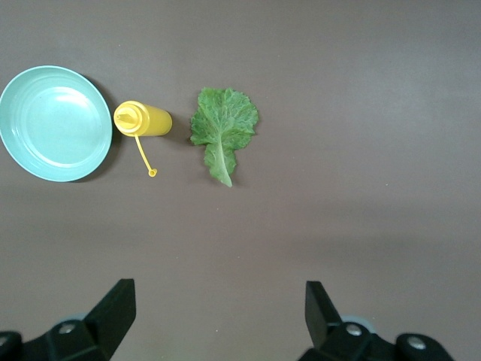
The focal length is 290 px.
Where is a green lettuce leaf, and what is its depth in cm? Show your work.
Location: (226, 116)
Edges: (205, 162), (237, 91)
Size in pixels = √((237 - 205)² + (162 - 91)²) = 78 px
Actual size ≈ 13.7 cm
Depth = focal length · actual size / size in pixels = 290 · 13.7 / 78 = 50.9 cm
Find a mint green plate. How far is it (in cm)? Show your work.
Location: (55, 123)
Edges: (55, 66), (55, 180)
Size in pixels = 180 - 66 = 114 px
Actual size ≈ 19.9 cm
Depth = focal length · actual size / size in pixels = 290 · 19.9 / 114 = 50.6 cm
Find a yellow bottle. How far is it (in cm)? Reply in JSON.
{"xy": [137, 119], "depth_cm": 37.8}
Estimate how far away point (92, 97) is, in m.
0.507
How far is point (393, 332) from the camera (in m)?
0.601
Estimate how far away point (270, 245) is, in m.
0.567
